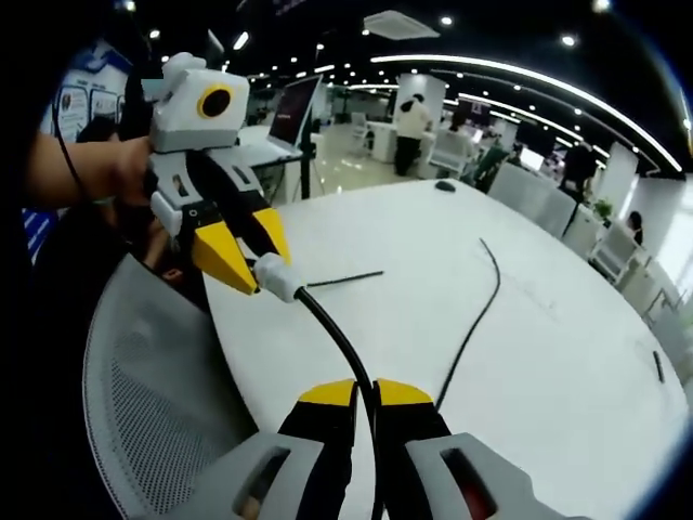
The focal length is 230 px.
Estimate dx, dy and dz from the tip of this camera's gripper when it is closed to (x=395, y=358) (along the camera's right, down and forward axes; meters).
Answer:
(0.051, 0.064, 0.182)

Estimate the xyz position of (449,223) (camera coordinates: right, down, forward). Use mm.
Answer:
(288, -142, 661)

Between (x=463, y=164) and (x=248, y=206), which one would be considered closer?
(x=248, y=206)

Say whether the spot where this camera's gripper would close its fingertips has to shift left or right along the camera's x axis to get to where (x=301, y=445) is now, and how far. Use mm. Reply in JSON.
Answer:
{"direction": "left", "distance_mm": 19}

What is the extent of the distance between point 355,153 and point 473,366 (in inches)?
186.12

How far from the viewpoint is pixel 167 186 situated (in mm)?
103

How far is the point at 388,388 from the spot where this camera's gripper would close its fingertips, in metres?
0.035

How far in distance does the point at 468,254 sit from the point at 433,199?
1.129ft

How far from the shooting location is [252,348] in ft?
0.954

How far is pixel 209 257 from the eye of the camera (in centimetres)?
11.6

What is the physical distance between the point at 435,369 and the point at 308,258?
0.317m

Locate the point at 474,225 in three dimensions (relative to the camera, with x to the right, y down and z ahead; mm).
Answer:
(389, -144, 677)

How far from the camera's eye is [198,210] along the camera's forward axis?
0.114 m

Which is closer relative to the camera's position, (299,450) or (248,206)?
(299,450)

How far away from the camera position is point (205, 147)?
0.134 m

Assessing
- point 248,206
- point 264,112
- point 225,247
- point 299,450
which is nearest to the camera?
point 299,450

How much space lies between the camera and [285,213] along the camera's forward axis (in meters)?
0.600

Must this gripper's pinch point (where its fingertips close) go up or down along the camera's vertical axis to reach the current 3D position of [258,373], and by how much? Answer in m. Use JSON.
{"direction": "down", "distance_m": 0.076}

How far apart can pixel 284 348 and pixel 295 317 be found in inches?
2.25

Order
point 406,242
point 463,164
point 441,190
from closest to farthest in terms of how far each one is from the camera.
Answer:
point 406,242, point 441,190, point 463,164

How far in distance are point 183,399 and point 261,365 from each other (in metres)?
0.122

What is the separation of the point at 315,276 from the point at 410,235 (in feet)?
0.922

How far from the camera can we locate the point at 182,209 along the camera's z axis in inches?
4.22

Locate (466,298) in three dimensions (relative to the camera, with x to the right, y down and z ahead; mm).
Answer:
(215, 57, 414)

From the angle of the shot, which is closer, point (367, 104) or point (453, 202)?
point (453, 202)

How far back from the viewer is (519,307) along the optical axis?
0.405 m

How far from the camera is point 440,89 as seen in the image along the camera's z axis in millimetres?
4180
